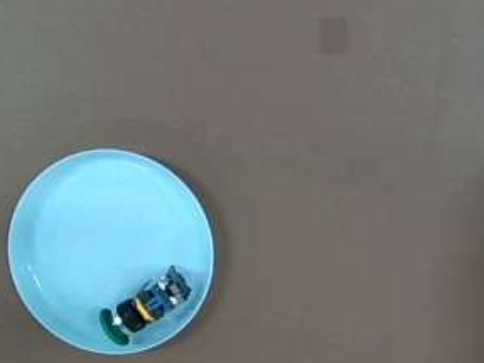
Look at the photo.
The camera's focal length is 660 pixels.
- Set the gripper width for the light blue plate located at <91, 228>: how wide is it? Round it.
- 7 inches or so.
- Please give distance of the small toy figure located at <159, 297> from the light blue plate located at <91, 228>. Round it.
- I get 4 inches.
